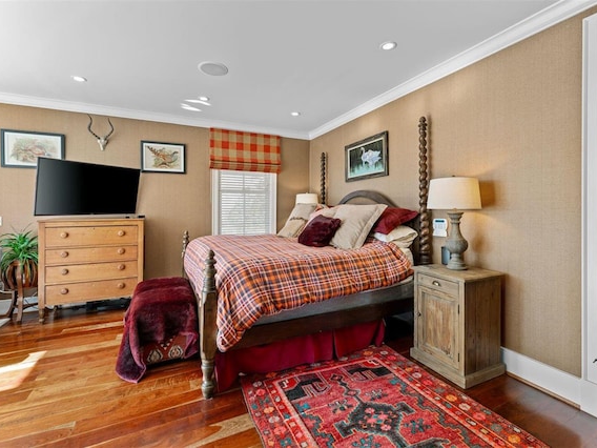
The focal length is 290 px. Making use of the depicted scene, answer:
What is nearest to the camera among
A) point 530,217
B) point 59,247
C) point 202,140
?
point 530,217

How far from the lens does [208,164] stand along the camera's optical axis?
4.37 meters

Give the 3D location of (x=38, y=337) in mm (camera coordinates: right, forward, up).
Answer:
(-2524, 2697, -1096)

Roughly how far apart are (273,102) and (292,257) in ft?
7.37

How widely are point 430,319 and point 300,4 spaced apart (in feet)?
8.00

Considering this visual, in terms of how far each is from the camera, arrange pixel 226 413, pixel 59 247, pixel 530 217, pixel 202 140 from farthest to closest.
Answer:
pixel 202 140
pixel 59 247
pixel 530 217
pixel 226 413

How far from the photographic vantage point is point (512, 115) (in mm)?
2231

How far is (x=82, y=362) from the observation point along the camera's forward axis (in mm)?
2259

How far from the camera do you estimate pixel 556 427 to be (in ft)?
5.44

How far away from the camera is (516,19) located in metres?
2.08

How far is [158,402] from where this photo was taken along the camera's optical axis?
1806 millimetres

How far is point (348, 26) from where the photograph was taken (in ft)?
6.98

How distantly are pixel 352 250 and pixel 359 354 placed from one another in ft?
2.88

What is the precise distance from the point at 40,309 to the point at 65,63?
2.52m

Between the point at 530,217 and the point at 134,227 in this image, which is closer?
the point at 530,217

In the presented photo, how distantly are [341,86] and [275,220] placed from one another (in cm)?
241

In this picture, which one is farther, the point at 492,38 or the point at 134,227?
the point at 134,227

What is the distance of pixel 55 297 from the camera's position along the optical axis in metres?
3.06

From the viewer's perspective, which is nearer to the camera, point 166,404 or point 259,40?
point 166,404

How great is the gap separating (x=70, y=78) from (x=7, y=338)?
2627mm

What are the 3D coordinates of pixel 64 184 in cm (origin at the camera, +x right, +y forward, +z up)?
(-276, 329, 46)

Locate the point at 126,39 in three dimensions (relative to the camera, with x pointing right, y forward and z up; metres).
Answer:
(-1.35, 2.21, 1.45)

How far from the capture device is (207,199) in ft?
14.4
